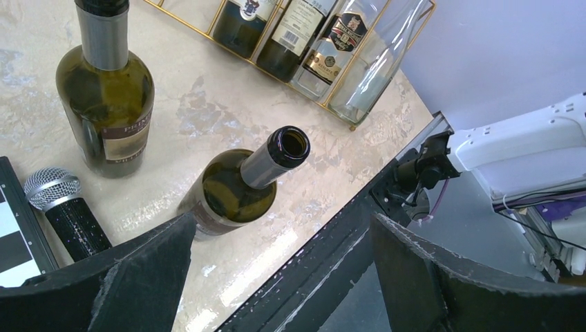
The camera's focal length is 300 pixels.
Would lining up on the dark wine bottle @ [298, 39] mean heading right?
yes

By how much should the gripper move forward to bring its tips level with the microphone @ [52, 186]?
roughly 122 mm

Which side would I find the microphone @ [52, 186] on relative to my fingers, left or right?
left

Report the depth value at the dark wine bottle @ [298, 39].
roughly 507 mm

